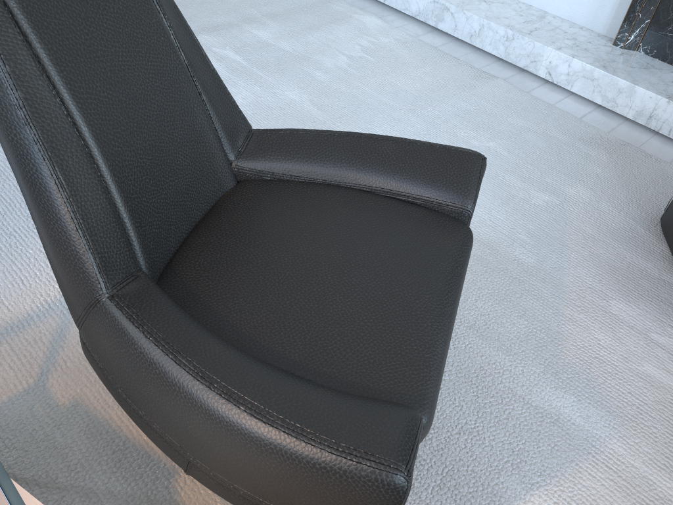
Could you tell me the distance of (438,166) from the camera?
126cm

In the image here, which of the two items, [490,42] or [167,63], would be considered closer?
[167,63]

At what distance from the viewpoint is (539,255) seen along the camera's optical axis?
5.67 feet

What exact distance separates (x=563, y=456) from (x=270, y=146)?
35.8 inches

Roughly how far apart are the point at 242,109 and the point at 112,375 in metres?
1.38

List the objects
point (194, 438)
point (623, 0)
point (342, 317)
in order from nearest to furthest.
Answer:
1. point (194, 438)
2. point (342, 317)
3. point (623, 0)

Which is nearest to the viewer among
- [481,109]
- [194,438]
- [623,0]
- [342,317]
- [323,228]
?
[194,438]

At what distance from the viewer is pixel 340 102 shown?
227 cm

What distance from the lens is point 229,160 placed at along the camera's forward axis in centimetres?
124

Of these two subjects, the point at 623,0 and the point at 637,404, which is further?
the point at 623,0

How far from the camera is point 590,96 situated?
2489 millimetres

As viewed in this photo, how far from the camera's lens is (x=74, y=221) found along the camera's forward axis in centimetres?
85

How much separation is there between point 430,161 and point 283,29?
1.69m

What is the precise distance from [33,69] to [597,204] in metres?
1.73

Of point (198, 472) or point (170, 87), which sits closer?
point (198, 472)

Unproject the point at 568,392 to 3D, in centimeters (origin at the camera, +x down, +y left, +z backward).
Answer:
(38, -54, -136)

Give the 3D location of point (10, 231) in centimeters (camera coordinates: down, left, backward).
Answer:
(1, 87, -155)

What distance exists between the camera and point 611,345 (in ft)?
4.89

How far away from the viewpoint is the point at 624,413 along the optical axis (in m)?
1.34

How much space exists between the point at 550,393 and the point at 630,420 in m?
0.18

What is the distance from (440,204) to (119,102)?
0.66 meters

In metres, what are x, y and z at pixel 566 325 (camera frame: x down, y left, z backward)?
(0.25, -0.60, -1.53)

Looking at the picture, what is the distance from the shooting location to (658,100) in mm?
2299
